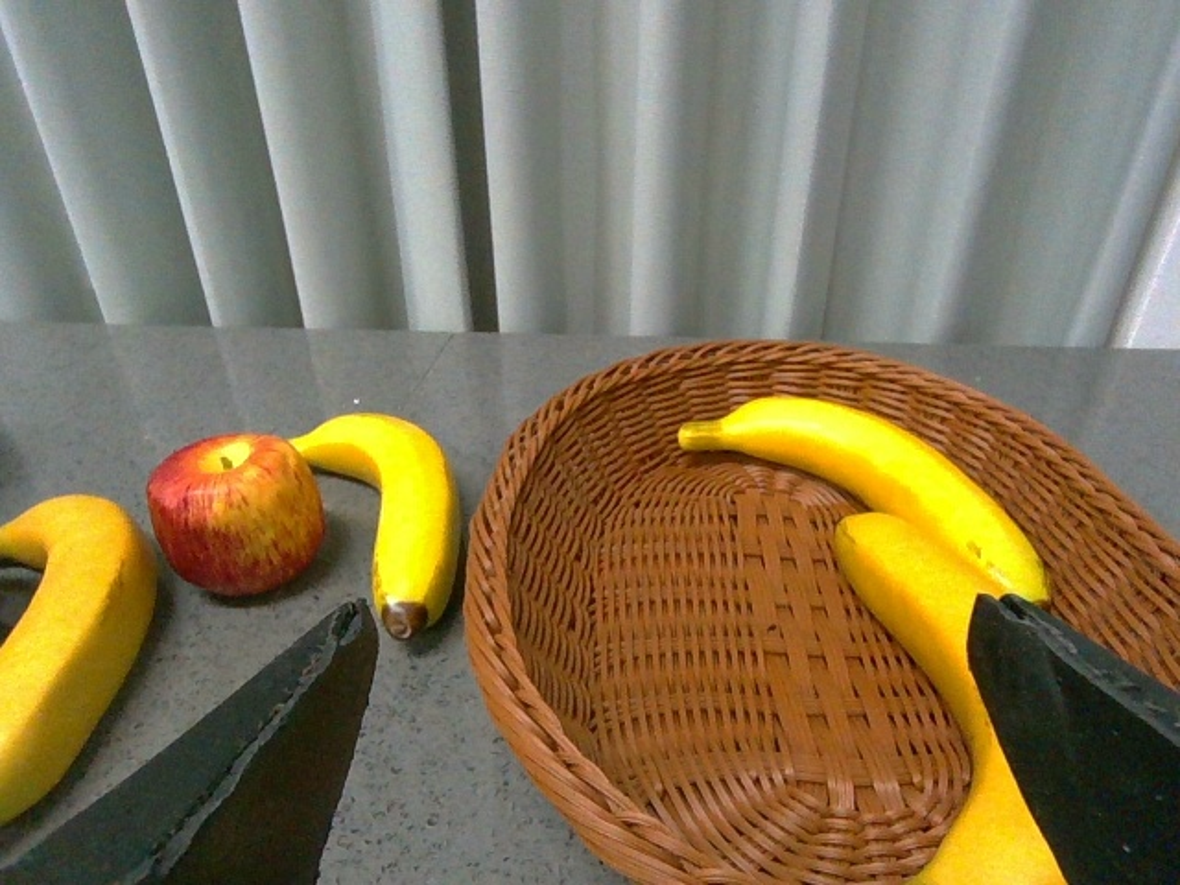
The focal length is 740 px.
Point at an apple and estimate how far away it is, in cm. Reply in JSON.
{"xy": [235, 507], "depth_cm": 31.2}
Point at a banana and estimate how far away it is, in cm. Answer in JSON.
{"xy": [67, 655], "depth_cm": 26.3}
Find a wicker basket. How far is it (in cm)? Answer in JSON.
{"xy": [686, 673], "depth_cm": 28.4}
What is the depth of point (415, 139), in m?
0.56
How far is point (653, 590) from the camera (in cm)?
32.5
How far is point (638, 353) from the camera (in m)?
0.60
